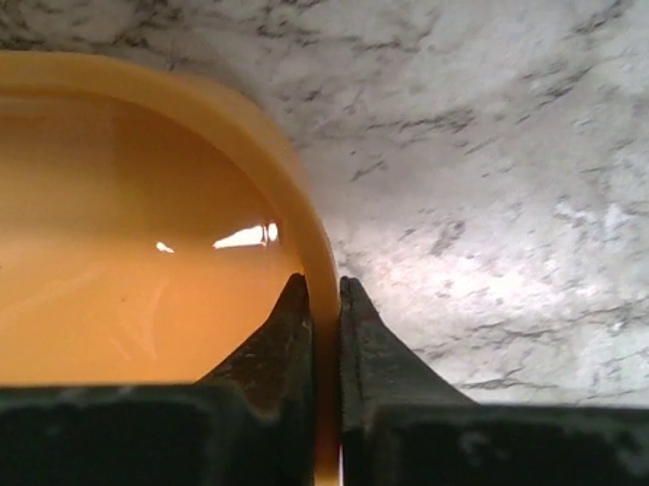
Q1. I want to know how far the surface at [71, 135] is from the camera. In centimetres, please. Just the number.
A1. 16.4

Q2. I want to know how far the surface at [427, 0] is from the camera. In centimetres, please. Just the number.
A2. 15.7

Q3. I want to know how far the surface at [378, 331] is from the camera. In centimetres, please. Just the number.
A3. 10.4

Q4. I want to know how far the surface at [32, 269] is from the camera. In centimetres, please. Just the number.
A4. 18.3

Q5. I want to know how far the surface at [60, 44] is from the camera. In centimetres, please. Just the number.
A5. 16.5

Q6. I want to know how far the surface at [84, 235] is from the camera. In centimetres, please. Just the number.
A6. 17.8

